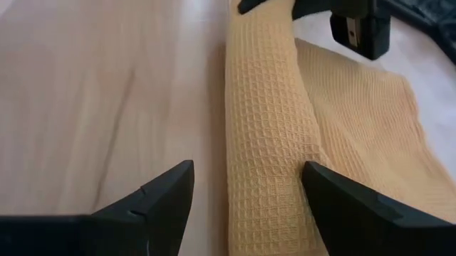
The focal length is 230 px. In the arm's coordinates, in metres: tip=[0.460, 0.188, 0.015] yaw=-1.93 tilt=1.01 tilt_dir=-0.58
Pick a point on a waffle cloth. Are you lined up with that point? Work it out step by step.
Waffle cloth: at (322, 109)
Where the gripper would land if lowered straight down: (249, 169)
Offset right in the picture ≈ 0.082 m
Offset up in the picture ≈ 0.079 m
Picture right, in the arm's axes = (cos(yaw), sin(yaw)) = (cos(-1.93), sin(-1.93)) = (-0.352, -0.936)
Picture up, in the arm's axes = (-sin(yaw), cos(yaw)) = (0.936, -0.352)
Move = offset right * picture right + offset up * picture up = 0.082 * (-0.352, -0.936) + 0.079 * (0.936, -0.352) = (0.045, -0.105) m
Goal = tip + move = (0.460, 0.188) + (0.045, -0.105) = (0.505, 0.083) m
Distance to move = sqrt(0.045^2 + (-0.105)^2) = 0.114 m
Lined up (within 0.02 m)? 0.114 >= 0.02, so no
